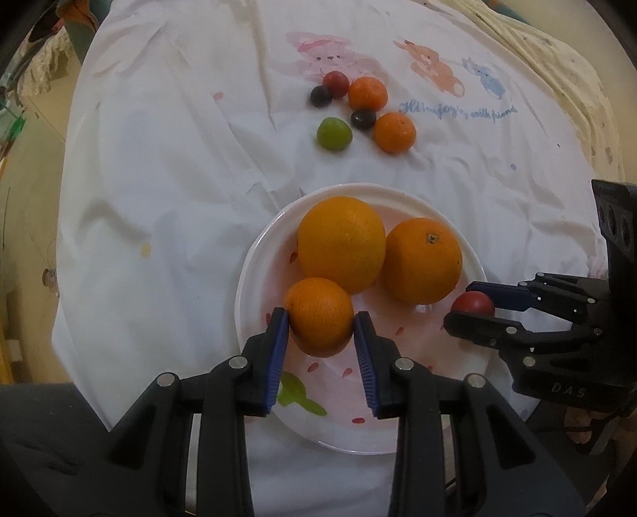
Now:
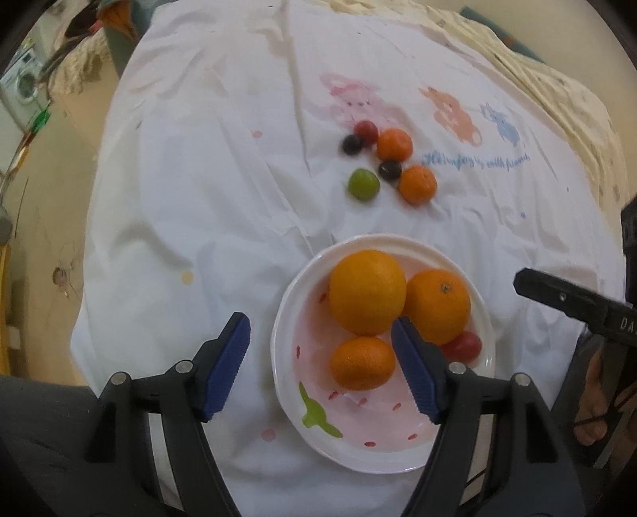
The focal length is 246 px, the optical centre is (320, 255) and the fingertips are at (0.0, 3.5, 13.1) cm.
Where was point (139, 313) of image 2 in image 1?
[107, 296]
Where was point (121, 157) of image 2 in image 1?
[84, 141]
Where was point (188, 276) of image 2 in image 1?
[146, 248]
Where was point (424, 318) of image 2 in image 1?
[409, 272]
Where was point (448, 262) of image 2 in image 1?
[433, 211]
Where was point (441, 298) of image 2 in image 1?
[428, 249]
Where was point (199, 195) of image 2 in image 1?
[159, 165]
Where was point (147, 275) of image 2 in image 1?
[110, 254]
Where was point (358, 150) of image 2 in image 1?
[328, 101]
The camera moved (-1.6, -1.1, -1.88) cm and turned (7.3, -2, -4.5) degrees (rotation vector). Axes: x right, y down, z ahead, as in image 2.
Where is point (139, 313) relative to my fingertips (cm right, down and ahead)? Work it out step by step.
Match in image 1: (107, 296)
Lens distortion: too large to triangulate
Depth by eye ≈ 14.1 cm
Right of the camera ≈ -13.3 cm
Down from the camera ≈ 4.3 cm
Offset = (right, down, depth) - fingertips = (-13.3, 4.3, 14.1) - (0.0, 3.5, 13.1) = (-13.3, 0.8, 1.0) cm
Is that point where the fingertips would close? no
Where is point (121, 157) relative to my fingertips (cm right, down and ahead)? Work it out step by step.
Match in image 1: (84, 141)
Lens distortion: too large to triangulate
Depth by eye ≈ 17.6 cm
Right of the camera ≈ -20.6 cm
Down from the camera ≈ -10.2 cm
Offset = (right, down, depth) - fingertips = (-20.6, -10.2, 17.6) - (0.0, 3.5, 13.1) = (-20.6, -13.7, 4.5) cm
Is that point where the fingertips would close? no
